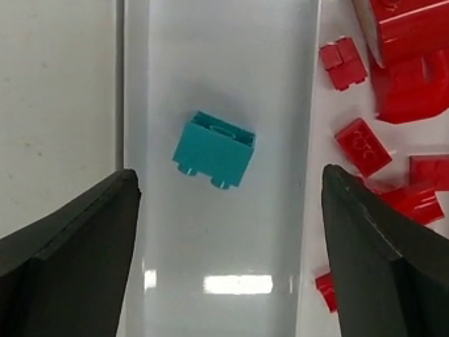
Would the horizontal pixel coordinate of the centre be smaller than that of the small red plastic brick near x=357, y=140?
yes
If this photo were rotated 180 degrees, would the small red block near x=340, y=55 end up right of centre?
no
